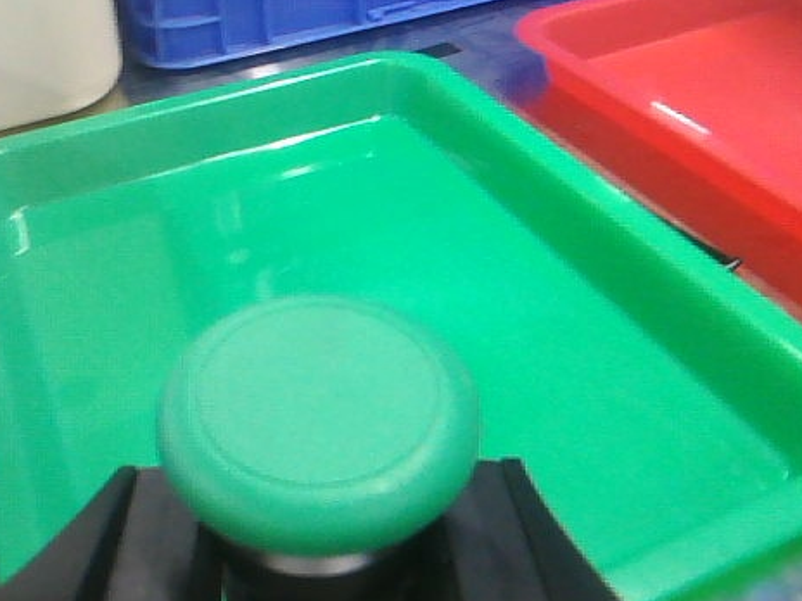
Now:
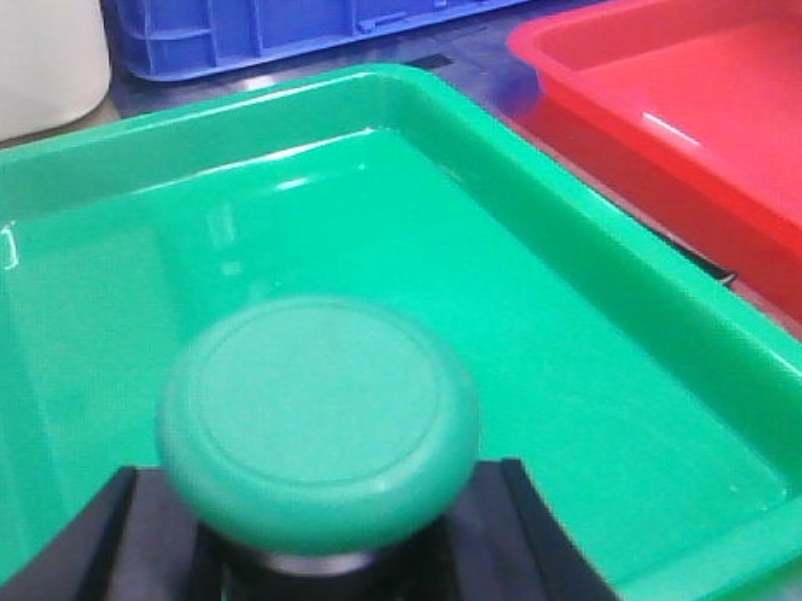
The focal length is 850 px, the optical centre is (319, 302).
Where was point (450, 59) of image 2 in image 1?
[458, 47]
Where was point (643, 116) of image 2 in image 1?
[651, 104]
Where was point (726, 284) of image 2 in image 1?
[731, 269]
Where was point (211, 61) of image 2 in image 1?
[220, 49]
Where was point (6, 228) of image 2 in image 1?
[16, 214]
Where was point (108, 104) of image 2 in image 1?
[118, 91]
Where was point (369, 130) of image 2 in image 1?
[376, 117]
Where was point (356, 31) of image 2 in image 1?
[365, 20]
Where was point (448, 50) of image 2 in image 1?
[456, 39]
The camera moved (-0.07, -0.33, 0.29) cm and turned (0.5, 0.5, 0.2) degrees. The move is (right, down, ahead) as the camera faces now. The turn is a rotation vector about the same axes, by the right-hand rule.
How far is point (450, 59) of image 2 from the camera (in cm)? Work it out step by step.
Same point in image 1: (458, 47)
Lens distortion: small
With the camera's turn undone = (458, 47) rotated by (-0.5, -0.5, -0.2) degrees = (449, 55)
Disparity in y = 55 - 59 = -4 px, too small to triangulate
Estimated depth ~ 53.8 cm
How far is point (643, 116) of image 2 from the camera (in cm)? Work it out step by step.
Same point in image 1: (651, 104)
Lens distortion: small
With the camera's turn undone = (651, 104) rotated by (-0.5, -0.5, -0.2) degrees = (641, 111)
Disparity in y = 111 - 116 = -5 px, too small to triangulate
Estimated depth ~ 40.4 cm
